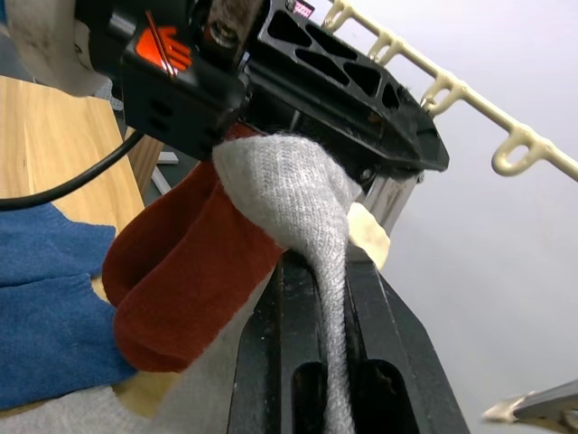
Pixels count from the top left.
- What is the distance between the camera and the spot at (376,339)?
- ~0.060 m.
- What is the distance between the camera and the spot at (9,136)?
- ~0.356 m.
- What is the distance between the camera and the spot at (253,168)?
- ~0.082 m.
- What is the distance between the camera and the spot at (13,155)?
- ~0.341 m.
